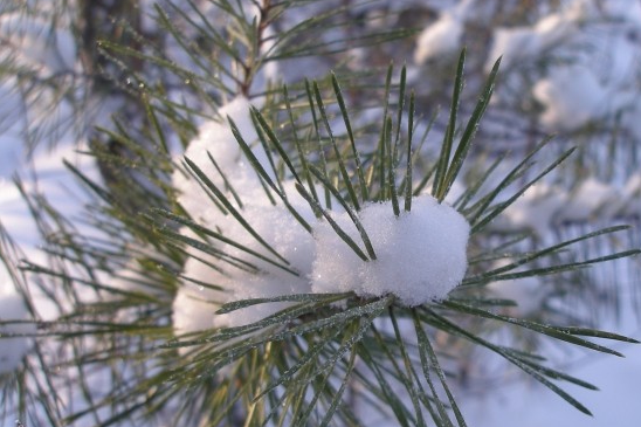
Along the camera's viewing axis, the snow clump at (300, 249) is 157 mm out.
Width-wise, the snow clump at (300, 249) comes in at 60 mm.
